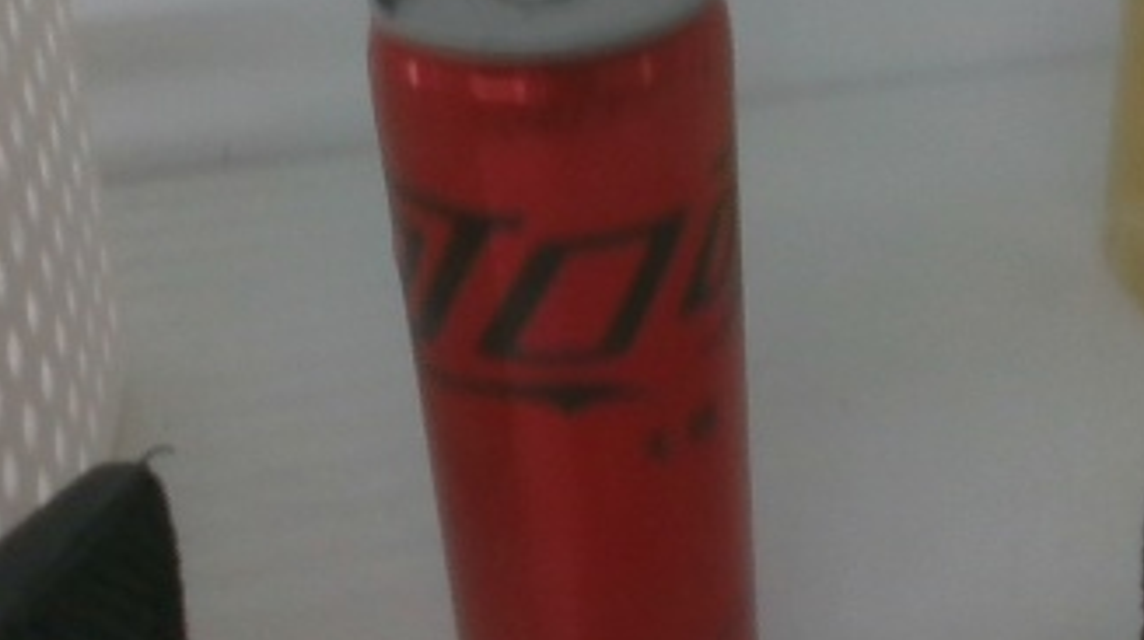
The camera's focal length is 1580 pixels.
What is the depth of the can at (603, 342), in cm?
25.0
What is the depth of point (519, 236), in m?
0.22
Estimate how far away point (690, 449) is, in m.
0.25
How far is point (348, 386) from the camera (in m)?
0.41
